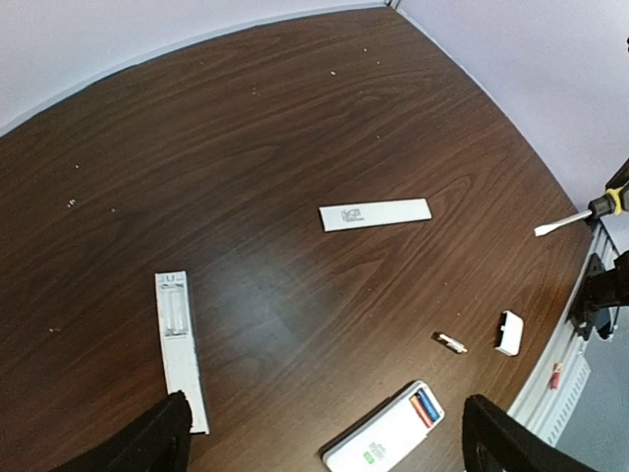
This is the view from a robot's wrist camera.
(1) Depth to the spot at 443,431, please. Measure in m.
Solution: It's 0.32 m away.
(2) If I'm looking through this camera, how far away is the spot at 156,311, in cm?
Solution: 29 cm.
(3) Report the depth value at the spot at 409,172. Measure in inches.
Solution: I'd say 17 in.
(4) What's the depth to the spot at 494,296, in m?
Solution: Around 0.41 m.
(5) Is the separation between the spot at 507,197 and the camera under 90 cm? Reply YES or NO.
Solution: YES
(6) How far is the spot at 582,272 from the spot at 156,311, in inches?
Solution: It's about 27 in.
